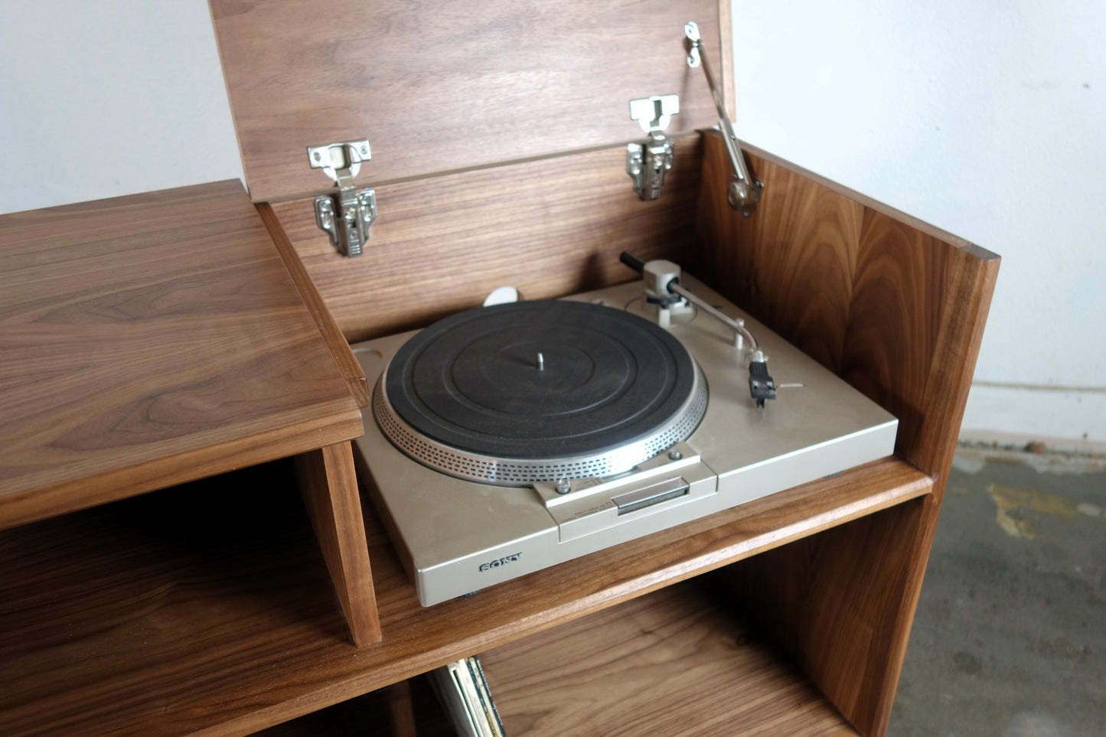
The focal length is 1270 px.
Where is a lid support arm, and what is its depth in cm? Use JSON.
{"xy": [741, 174], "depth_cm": 133.1}
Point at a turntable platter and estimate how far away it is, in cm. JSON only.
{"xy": [539, 393], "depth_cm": 118.8}
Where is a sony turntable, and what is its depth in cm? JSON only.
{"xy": [592, 427], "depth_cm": 113.3}
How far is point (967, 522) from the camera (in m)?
1.916
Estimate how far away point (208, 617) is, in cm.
106.7
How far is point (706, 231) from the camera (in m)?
1.471
